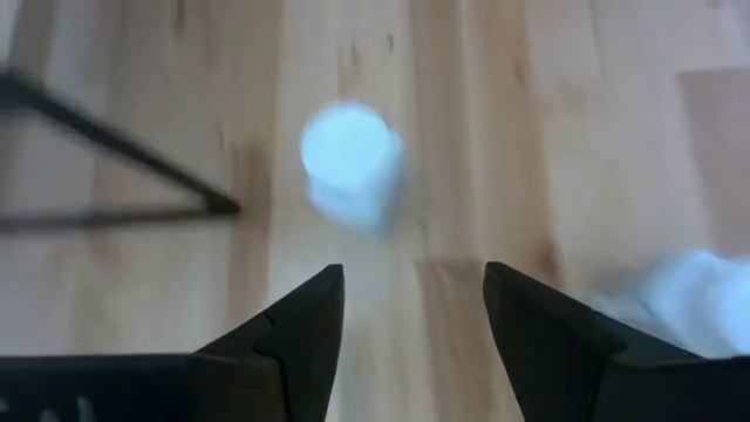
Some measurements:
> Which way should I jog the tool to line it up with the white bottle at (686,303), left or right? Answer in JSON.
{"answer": "right"}
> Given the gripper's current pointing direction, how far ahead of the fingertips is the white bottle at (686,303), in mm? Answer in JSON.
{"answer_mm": 73}
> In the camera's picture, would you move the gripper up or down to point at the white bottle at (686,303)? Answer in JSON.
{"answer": "down"}
